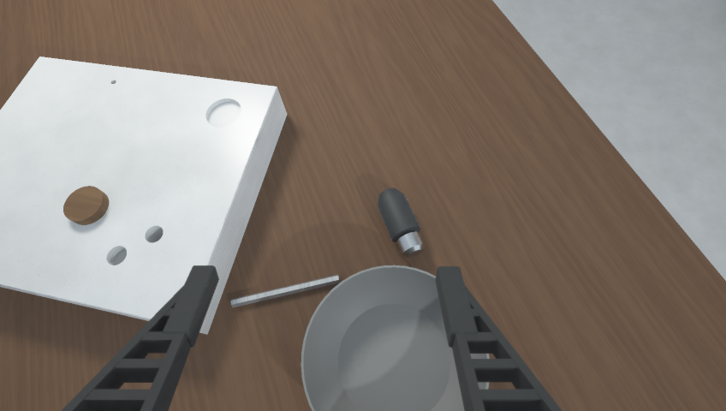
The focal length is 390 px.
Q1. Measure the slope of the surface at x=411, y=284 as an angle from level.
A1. 61°.

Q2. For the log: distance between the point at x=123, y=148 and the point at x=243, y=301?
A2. 139 millimeters.

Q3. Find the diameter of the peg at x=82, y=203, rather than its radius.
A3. 25 millimeters.

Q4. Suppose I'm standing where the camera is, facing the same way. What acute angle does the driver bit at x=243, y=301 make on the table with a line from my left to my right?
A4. 12°.

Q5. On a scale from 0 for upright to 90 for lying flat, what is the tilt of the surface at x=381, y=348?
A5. 90°.

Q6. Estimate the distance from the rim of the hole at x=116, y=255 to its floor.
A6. 9 millimeters.

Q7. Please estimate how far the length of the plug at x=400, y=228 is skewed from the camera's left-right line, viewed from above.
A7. 70°.

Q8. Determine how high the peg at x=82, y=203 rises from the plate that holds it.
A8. 7 millimeters.

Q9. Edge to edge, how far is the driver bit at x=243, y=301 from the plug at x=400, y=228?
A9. 42 millimeters.

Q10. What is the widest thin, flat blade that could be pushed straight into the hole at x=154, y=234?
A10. 11 millimeters.

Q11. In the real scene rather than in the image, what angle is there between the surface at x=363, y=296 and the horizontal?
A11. 50°.

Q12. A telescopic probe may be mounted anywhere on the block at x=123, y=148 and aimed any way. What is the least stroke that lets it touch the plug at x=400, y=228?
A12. 89 millimeters.

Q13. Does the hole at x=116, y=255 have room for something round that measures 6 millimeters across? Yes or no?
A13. Yes.

